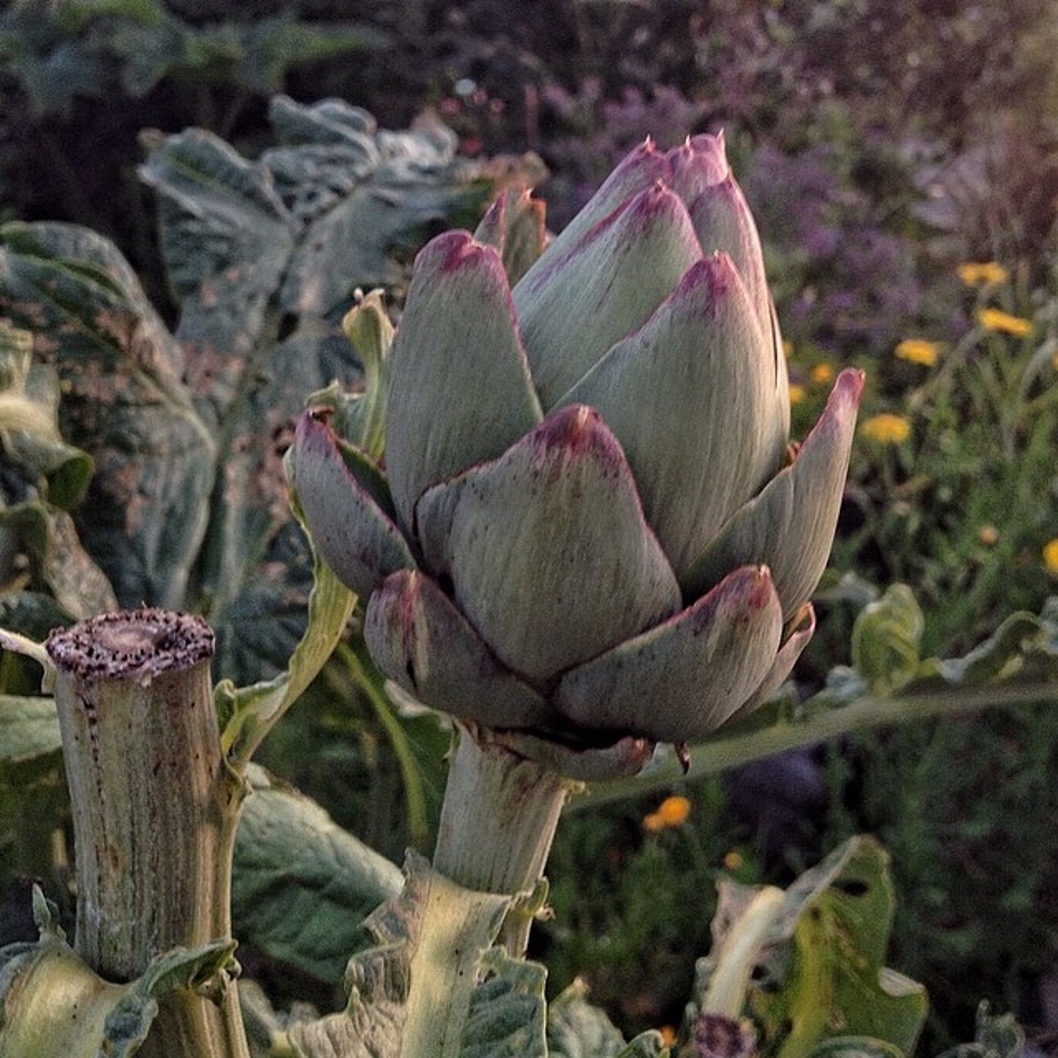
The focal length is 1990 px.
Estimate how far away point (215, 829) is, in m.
0.356
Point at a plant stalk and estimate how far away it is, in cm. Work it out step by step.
Pixel: (498, 825)
Edges: (486, 729), (511, 954)
Span in the image = √((511 − 486)² + (954 − 729)²) = 226 px
Actual span ≈ 4.1 cm
Depth = focal length × actual span ÷ span in the image = 1990 × 4.1 ÷ 226 = 36.1 cm
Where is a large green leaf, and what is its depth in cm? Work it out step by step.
Pixel: (303, 881)
Edges: (253, 772), (341, 974)
Span in the image = √((341 − 253)² + (974 − 772)²) = 220 px
Actual span ≈ 4.6 cm
Depth = focal length × actual span ÷ span in the image = 1990 × 4.6 ÷ 220 = 41.6 cm
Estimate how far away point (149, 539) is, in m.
0.543
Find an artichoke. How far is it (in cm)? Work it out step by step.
Pixel: (590, 473)
Edges: (531, 756), (655, 146)
Span in the image = √((655 − 531)² + (756 − 146)²) = 622 px
Actual span ≈ 10.1 cm
Depth = focal length × actual span ÷ span in the image = 1990 × 10.1 ÷ 622 = 32.3 cm
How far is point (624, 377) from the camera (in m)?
0.319
